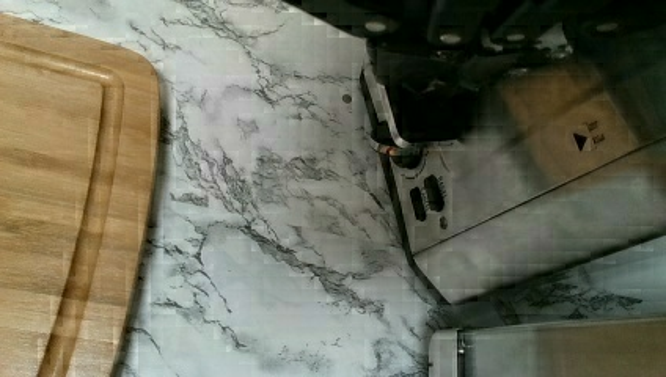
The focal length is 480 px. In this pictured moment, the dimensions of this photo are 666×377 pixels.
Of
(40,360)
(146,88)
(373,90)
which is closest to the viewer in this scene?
(40,360)

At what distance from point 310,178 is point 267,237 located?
0.137ft

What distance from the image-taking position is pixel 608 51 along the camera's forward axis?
0.135m

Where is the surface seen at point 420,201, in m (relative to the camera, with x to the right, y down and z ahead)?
(0.037, 0.009, 0.227)

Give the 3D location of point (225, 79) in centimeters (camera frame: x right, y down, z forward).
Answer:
(-6.5, -5.9, 27.4)

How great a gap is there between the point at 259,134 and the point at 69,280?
0.383ft

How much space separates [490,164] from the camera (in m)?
0.180

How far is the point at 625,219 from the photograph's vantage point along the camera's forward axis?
5.59 inches

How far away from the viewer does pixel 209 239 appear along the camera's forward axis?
241mm

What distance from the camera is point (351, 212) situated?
0.883 feet

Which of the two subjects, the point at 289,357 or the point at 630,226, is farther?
the point at 289,357

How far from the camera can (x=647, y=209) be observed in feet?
0.450

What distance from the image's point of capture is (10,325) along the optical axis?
19.0 centimetres

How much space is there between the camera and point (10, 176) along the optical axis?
20.7 centimetres

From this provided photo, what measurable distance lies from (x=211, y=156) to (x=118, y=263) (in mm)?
73

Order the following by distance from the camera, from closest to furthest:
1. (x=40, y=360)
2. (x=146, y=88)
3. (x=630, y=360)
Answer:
(x=630, y=360) < (x=40, y=360) < (x=146, y=88)

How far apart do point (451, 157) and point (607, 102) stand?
0.240 feet

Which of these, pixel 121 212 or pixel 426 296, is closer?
pixel 121 212

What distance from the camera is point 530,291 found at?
28.6 centimetres

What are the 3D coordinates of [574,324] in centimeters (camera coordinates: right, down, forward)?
(7.4, 4.5, 15.5)

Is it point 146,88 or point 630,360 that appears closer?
point 630,360

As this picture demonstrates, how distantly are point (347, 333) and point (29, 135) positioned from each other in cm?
17.5

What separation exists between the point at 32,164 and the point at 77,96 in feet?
0.123
